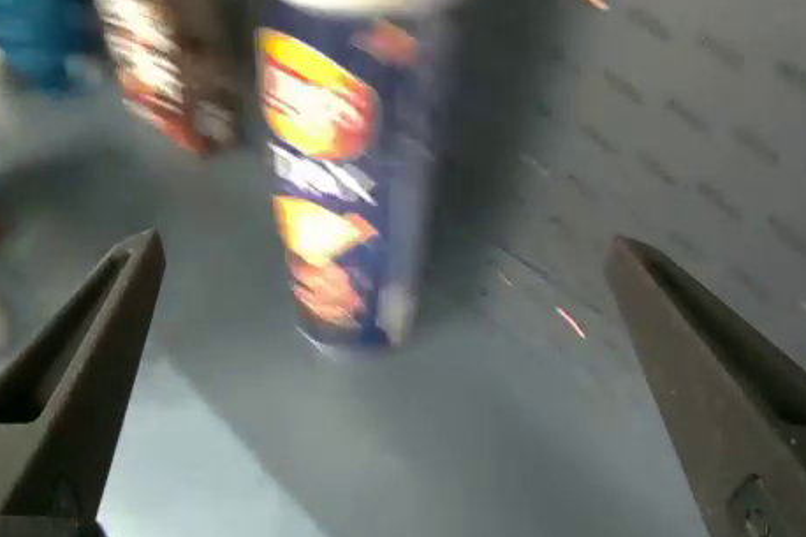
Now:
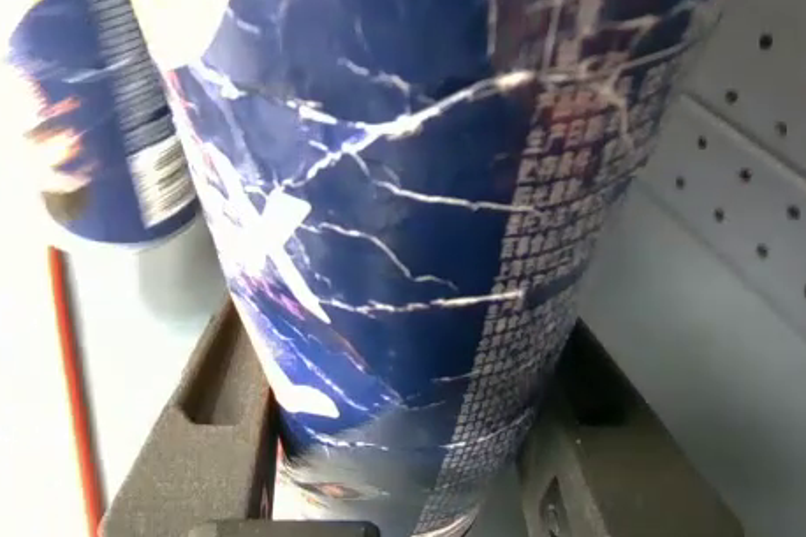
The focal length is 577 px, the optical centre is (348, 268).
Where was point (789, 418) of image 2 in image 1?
[477, 368]
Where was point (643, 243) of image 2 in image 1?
hidden
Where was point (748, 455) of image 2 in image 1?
[453, 402]
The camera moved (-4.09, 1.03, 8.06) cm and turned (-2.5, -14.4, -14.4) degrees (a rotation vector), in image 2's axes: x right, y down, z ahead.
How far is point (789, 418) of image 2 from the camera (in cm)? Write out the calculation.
Match in image 1: (477, 368)
Lens distortion: small
Corrected for the turn = (477, 368) rotated by (2.5, 14.4, 14.4) degrees = (609, 400)
Shift in x = 609 - 789 = -180 px
Pixels from centre = 609 - 348 = 261 px
Depth = (focal length * move right - pixels from centre * move ahead) / shift = (577 * (-4.09) - 261 * 8.06) / (-180) = (-2359.93 - 2103.66) / (-180) = -4463.59 / (-180) = 24.8 cm
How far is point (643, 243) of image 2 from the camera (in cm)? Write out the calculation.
Match in image 1: hidden, so can't triangulate
Depth by eye ≈ 30.4 cm
